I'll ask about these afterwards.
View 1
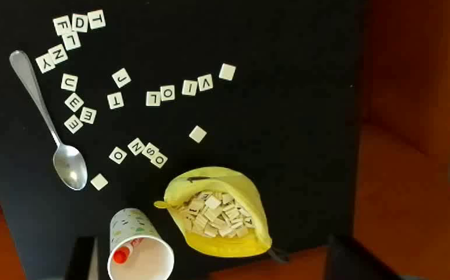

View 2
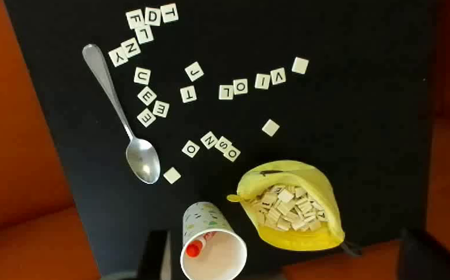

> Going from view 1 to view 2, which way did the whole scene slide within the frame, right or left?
Right.
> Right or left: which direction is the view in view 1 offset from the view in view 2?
Right.
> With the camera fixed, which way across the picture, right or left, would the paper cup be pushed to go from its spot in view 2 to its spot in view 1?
Left.
